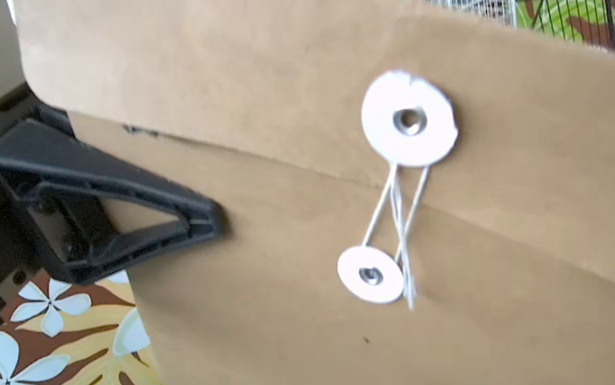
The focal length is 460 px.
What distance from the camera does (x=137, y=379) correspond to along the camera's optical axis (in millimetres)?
745

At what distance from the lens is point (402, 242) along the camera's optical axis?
0.457ft

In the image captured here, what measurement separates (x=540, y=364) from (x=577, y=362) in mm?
12

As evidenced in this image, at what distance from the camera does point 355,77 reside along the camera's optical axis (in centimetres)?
11.5

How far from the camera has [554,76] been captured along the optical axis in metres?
0.097

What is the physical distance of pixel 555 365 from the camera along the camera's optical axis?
0.143m

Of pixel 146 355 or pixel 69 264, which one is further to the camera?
pixel 146 355

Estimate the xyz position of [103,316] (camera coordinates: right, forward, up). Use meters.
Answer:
(-0.306, 0.701, -0.177)

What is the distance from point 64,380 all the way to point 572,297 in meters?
0.767

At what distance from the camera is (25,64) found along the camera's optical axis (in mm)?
144

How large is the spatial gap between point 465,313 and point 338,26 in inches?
3.72

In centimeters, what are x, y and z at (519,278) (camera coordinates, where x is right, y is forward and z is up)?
(6.3, 13.0, -2.4)

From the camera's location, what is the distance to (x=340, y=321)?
0.588 ft

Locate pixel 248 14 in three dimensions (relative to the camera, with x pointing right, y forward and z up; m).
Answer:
(-0.014, 0.117, 0.040)

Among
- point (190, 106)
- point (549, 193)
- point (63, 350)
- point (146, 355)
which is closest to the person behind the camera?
point (549, 193)

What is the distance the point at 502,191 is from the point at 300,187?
0.200 feet

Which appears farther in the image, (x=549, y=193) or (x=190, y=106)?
(x=190, y=106)

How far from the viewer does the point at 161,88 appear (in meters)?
0.137

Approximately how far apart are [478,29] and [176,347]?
22.1 centimetres

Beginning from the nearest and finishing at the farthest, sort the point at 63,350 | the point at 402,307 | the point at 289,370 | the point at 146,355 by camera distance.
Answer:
the point at 402,307
the point at 289,370
the point at 63,350
the point at 146,355

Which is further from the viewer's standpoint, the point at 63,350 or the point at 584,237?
the point at 63,350

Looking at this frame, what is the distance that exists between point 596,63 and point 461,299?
3.07 inches

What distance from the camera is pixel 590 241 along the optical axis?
0.110 m
